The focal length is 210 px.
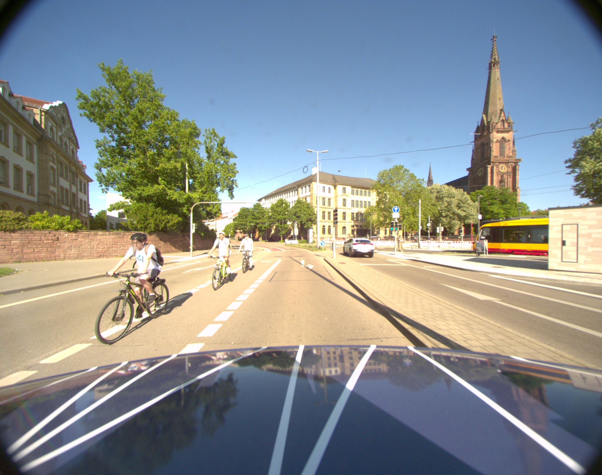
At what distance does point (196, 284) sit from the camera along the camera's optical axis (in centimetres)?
818

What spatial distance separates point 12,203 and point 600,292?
44.2 metres

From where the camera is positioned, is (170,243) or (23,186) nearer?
(170,243)

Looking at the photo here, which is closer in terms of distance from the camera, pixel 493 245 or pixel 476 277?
pixel 476 277

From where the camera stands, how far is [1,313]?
5385mm

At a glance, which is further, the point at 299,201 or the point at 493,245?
the point at 299,201

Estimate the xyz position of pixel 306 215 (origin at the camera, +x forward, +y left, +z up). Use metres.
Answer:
(56.90, -1.17, 6.56)

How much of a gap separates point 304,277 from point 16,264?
19066 mm

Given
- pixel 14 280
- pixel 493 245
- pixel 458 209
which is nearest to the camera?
pixel 14 280

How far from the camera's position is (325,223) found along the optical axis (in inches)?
2682

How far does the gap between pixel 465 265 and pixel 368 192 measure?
217 ft

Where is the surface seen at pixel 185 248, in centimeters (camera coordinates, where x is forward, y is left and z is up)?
(2555, 1412, -108)

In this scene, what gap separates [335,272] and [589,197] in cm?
5225

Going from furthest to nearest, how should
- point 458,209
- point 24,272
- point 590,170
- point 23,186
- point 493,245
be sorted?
point 458,209 → point 590,170 → point 23,186 → point 493,245 → point 24,272

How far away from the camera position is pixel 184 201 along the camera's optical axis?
22286mm

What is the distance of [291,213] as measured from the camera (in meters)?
58.8

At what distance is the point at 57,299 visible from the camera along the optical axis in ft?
21.6

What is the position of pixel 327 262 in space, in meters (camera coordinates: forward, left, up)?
(13.38, -1.62, -1.42)

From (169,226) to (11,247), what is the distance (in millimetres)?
9442

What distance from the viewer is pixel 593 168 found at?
101 ft

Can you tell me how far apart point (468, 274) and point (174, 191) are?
984 inches

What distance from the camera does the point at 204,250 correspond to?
96.4 feet

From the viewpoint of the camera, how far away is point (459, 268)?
36.2 ft
